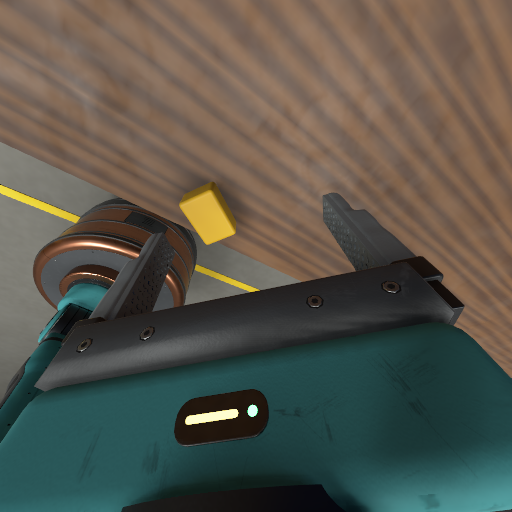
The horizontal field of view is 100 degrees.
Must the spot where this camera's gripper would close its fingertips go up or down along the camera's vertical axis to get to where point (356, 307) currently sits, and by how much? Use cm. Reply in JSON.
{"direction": "down", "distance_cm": 3.4}

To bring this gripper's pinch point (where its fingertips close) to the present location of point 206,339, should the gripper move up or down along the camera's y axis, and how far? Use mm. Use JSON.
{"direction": "down", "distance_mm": 44}

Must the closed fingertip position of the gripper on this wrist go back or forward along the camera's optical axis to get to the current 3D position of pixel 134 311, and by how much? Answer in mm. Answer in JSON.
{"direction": "back", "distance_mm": 47}

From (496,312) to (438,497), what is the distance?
24.80 inches

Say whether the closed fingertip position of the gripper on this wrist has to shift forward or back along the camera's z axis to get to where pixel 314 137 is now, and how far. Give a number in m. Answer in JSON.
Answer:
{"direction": "forward", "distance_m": 0.074}

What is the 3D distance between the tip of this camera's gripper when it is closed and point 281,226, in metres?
0.145

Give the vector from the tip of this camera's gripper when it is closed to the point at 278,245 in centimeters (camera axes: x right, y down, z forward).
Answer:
(4.1, 0.6, 15.6)

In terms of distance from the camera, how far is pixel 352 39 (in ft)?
0.595

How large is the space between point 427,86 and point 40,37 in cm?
33.8

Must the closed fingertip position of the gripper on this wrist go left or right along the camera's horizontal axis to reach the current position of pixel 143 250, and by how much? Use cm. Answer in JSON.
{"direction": "left", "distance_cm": 6.2}

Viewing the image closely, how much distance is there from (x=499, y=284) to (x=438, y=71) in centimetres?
40.0

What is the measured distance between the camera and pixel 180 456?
0.127ft

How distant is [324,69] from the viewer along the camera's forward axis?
192 mm

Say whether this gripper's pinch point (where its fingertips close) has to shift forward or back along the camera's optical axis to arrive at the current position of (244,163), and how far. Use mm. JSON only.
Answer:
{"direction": "forward", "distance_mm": 86}

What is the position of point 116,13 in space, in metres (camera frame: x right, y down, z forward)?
(-0.108, -0.187, 0.165)

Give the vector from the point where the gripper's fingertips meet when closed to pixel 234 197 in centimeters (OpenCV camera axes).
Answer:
(-1.8, -5.0, 10.9)

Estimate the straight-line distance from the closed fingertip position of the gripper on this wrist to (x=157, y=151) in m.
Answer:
0.149

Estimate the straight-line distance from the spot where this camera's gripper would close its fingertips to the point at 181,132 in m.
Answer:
0.139

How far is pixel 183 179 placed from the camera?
243mm

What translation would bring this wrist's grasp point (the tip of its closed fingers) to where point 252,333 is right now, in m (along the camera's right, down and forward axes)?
(0.008, 0.041, -0.095)
